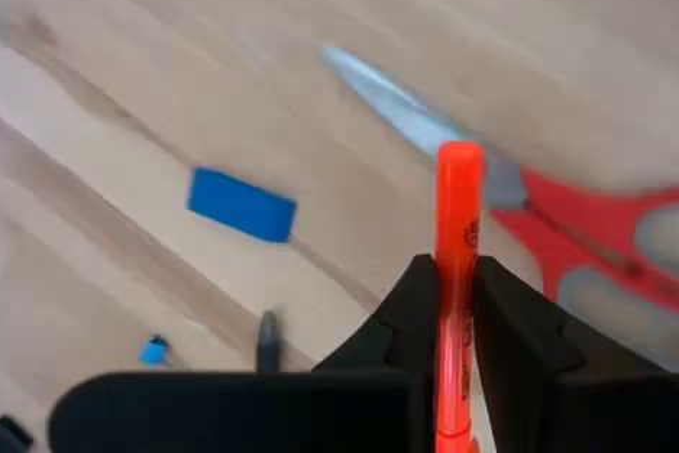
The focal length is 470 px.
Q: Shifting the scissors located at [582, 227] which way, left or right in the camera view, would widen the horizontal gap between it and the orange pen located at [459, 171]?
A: Right.
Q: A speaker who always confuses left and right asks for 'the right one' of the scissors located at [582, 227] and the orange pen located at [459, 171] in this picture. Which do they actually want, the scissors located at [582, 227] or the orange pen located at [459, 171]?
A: The orange pen.
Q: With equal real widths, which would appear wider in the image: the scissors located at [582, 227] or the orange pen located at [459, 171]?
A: The orange pen.
